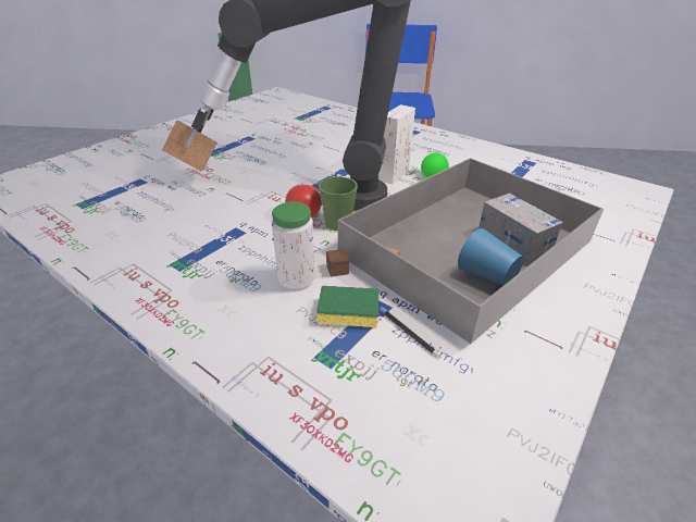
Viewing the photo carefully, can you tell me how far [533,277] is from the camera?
70.2 centimetres

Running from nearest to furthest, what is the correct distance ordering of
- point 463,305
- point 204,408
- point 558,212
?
1. point 463,305
2. point 558,212
3. point 204,408

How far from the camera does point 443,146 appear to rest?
1.22m

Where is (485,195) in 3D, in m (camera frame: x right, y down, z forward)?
(0.315, -0.151, 0.990)

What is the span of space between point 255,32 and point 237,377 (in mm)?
626

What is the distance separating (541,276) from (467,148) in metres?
0.59

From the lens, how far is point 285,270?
705 mm

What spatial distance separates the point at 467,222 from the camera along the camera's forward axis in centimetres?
90.1

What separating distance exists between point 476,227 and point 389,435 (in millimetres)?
504

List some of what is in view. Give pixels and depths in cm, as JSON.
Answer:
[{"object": "block", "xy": [337, 262], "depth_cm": 74.4}, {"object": "ball", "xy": [434, 164], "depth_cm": 100.8}, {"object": "box", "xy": [520, 226], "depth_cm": 76.7}, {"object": "pencil", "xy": [409, 332], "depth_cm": 64.9}]

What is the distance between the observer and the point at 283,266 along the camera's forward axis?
2.307 ft

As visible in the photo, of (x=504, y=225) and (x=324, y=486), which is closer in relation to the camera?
(x=324, y=486)

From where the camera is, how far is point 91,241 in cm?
84.0

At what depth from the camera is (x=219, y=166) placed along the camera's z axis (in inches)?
43.57

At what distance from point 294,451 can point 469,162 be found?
73.6cm

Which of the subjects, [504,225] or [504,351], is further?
[504,225]

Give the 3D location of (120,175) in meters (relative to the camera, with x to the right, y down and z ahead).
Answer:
(-0.561, -0.210, 1.064)

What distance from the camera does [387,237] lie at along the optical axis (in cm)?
85.4
